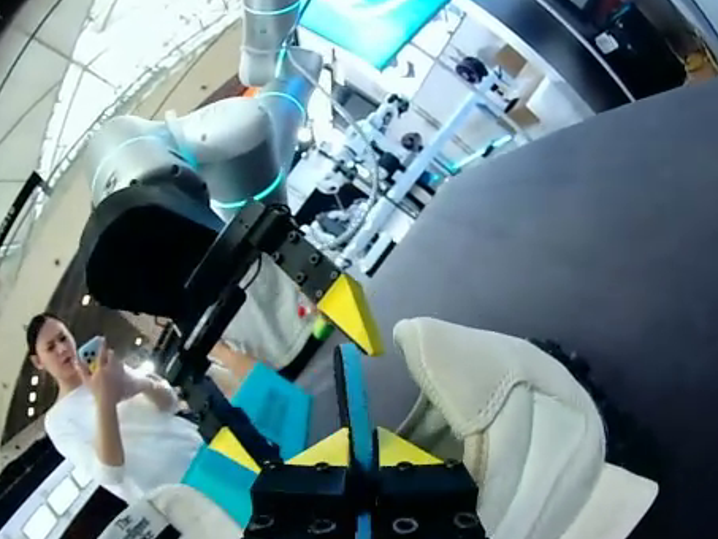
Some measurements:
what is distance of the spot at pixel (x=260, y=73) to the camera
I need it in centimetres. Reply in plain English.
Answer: The distance between the lens and the spot at pixel (x=260, y=73) is 55.4 centimetres.
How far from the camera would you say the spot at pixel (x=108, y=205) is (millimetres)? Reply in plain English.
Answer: In camera coordinates, the spot at pixel (x=108, y=205) has a depth of 138 millimetres.
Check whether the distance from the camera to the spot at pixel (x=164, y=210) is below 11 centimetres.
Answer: nope
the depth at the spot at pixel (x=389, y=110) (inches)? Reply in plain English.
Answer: In this image, the depth of the spot at pixel (x=389, y=110) is roughly 108.0 inches.
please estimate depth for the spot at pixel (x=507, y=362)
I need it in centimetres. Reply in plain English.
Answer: The spot at pixel (x=507, y=362) appears at a camera distance of 9.3 centimetres.
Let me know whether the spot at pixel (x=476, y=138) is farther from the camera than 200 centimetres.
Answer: yep
